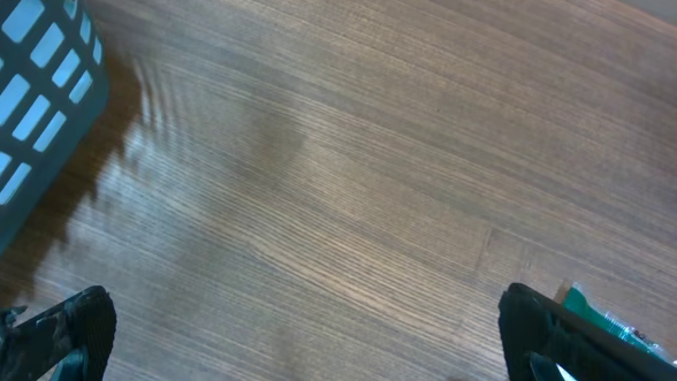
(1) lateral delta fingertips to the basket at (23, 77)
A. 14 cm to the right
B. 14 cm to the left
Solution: B. 14 cm to the left
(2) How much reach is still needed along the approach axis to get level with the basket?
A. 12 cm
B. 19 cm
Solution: A. 12 cm
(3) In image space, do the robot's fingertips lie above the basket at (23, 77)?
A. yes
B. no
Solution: B. no
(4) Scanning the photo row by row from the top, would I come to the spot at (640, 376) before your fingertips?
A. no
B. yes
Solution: A. no
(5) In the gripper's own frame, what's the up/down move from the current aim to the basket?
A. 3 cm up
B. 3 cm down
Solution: A. 3 cm up
